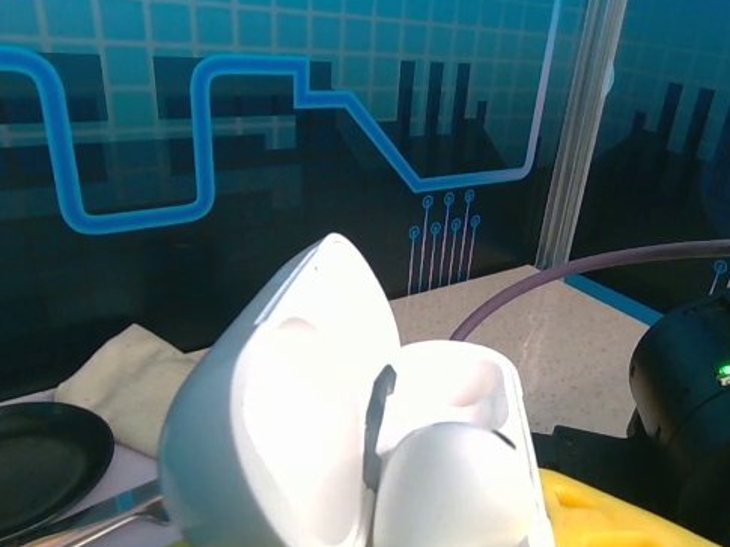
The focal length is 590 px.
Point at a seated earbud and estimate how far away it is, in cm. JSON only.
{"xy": [455, 498], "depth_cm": 5.8}
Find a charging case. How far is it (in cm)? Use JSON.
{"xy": [268, 437], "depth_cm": 5.4}
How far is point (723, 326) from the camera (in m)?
0.179
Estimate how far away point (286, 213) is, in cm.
63.3
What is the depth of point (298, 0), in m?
0.551
